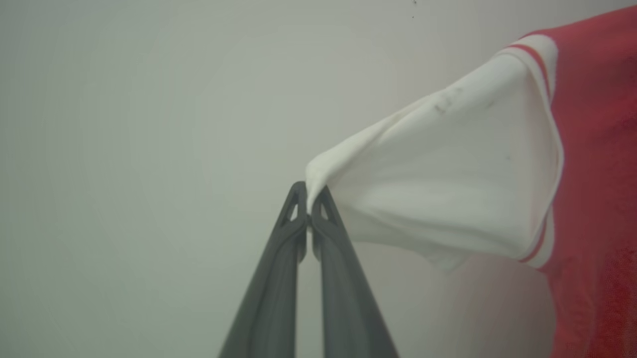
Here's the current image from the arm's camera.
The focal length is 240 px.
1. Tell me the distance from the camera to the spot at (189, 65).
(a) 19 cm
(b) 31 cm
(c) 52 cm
b
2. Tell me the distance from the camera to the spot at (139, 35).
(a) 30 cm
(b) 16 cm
a
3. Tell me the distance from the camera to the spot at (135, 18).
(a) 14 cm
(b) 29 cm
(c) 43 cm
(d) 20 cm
b
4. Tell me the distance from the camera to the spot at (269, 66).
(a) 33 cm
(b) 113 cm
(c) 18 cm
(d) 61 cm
a
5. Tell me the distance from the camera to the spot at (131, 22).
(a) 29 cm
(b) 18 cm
a
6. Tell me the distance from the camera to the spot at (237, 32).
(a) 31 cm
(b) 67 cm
a
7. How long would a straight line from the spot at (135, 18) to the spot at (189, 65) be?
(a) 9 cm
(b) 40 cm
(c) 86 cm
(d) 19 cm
a
